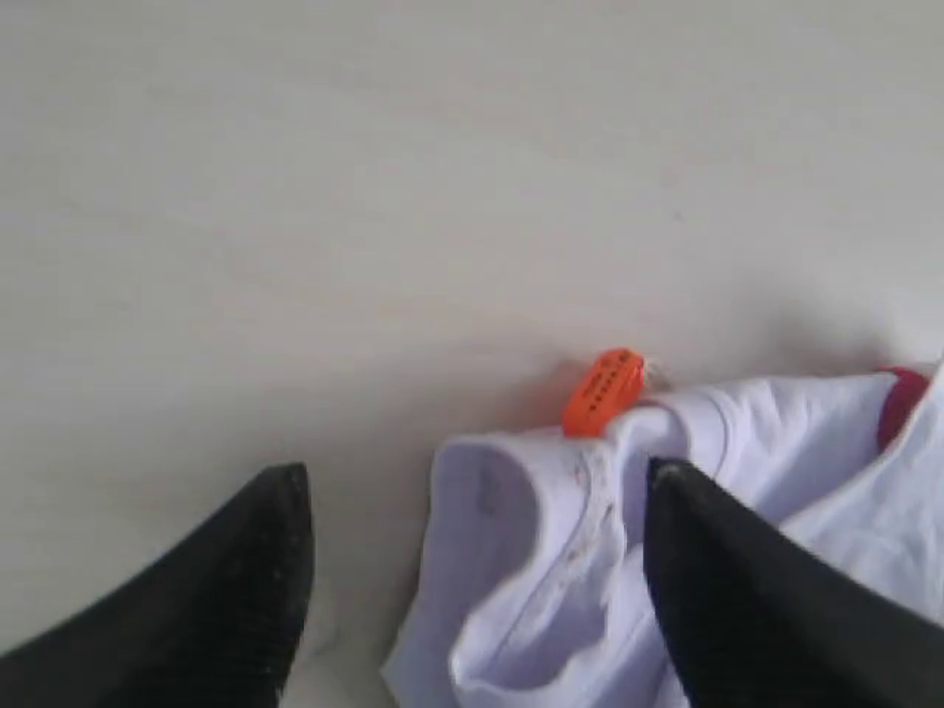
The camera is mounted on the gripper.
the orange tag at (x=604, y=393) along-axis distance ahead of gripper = 9.9 centimeters
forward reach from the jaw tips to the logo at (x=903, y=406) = 15.5 centimeters
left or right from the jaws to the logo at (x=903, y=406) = Right
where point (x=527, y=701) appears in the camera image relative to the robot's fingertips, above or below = Below
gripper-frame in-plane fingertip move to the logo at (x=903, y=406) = Right 16.7 centimeters; down 6.0 centimeters
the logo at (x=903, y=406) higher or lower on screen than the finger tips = Higher
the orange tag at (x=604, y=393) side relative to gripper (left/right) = Right
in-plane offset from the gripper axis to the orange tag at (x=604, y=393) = Right 3.9 centimeters; down 2.7 centimeters
